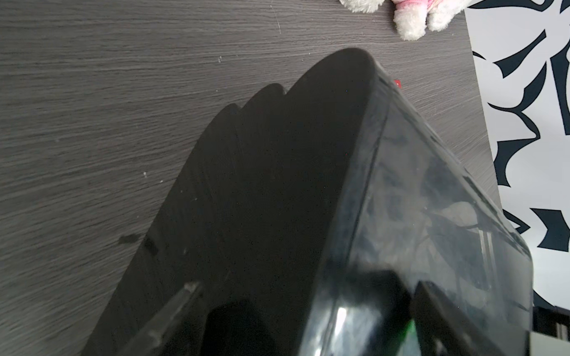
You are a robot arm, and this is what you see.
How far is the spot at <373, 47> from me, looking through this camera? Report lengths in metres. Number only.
0.382
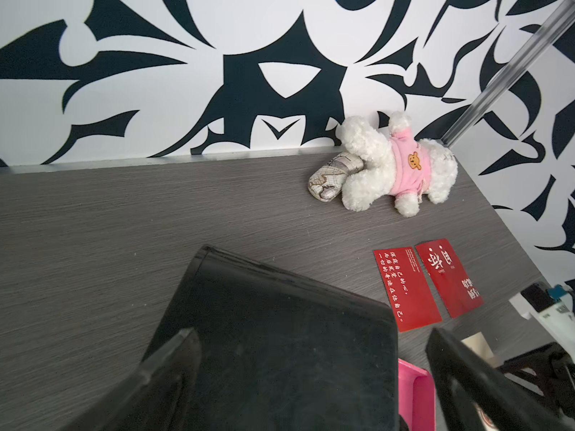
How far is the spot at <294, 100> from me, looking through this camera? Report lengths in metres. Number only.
0.498
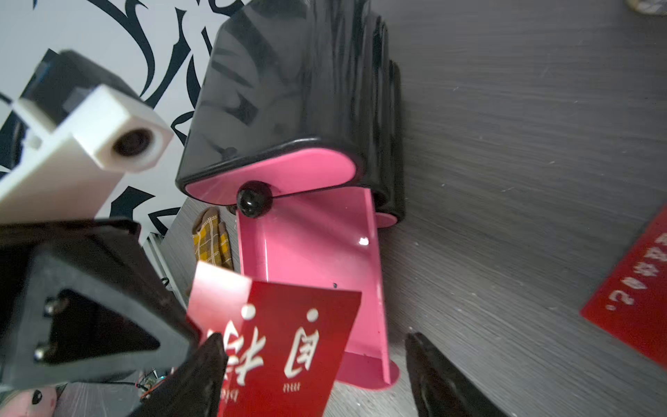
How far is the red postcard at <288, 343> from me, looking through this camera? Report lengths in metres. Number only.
0.126
